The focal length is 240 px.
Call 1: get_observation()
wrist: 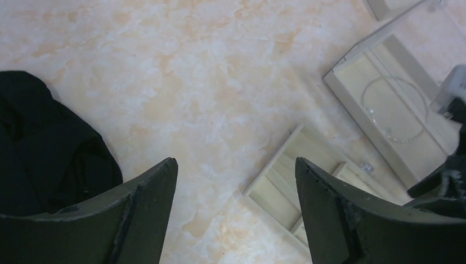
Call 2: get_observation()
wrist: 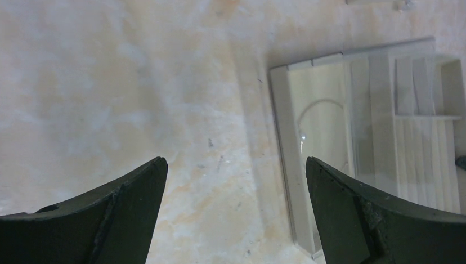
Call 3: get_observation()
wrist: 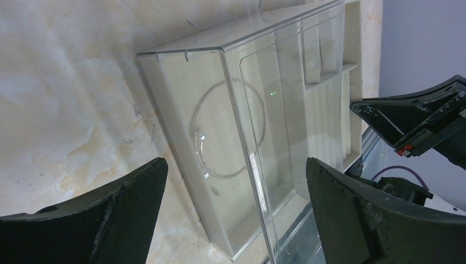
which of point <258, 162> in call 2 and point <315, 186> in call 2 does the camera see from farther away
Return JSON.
{"result": "point <258, 162> in call 2"}
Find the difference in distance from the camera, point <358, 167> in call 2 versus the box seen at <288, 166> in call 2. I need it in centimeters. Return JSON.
{"result_cm": 5.2}
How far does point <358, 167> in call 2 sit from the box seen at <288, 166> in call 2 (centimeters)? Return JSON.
{"result_cm": 12.6}
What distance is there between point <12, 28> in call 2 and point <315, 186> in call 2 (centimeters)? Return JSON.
{"result_cm": 23.8}
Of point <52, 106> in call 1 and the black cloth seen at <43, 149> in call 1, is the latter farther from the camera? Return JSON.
{"result": false}
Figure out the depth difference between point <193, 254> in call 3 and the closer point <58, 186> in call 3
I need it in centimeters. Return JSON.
{"result_cm": 10.5}
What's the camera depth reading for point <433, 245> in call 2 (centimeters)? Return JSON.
{"result_cm": 5.3}
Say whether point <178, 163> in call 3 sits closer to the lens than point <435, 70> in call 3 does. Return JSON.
{"result": true}
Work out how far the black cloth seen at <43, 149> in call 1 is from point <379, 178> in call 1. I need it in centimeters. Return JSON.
{"result_cm": 44.8}
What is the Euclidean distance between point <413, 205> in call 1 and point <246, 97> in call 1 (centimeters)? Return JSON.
{"result_cm": 24.5}
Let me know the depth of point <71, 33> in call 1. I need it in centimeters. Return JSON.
{"result_cm": 37.4}
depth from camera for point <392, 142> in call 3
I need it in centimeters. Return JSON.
{"result_cm": 32.2}
